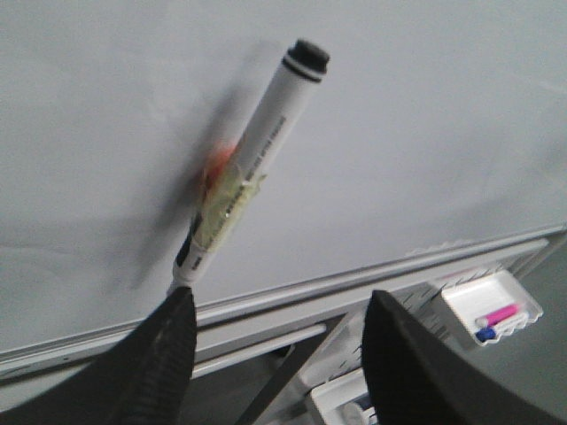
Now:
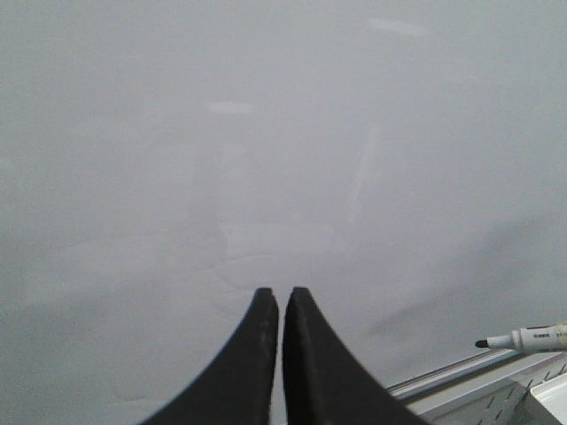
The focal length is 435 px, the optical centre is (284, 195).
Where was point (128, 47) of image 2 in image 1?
out of view
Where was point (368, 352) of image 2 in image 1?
[332, 232]
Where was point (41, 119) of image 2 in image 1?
out of view
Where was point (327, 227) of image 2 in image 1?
[365, 42]
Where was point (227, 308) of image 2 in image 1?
[191, 131]
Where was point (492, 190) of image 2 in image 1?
[539, 62]
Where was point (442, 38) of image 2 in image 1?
out of view
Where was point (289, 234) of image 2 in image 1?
[315, 32]
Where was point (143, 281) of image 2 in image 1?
[58, 31]
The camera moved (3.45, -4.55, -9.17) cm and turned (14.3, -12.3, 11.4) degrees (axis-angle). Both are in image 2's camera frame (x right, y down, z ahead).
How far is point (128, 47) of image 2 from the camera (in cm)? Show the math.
In image 1: out of view, so can't triangulate
Depth ~ 17.1 cm
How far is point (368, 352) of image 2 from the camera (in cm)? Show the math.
In image 1: (332, 232)
Lens distortion: small
With the camera's turn undone = (332, 232) rotated by (-14.3, 12.3, -11.4) degrees = (454, 329)
Disparity in x = 454 - 368 = 86 px
Pixels from centre = 454 - 284 = 170 px
Depth = (focal length * move right - pixels from centre * move ahead) / disparity = (435 * 3.45 - 170 * (-9.17)) / 86 = (1500.75 - (-1558.9)) / 86 = 3059.65 / 86 = 35.6 cm
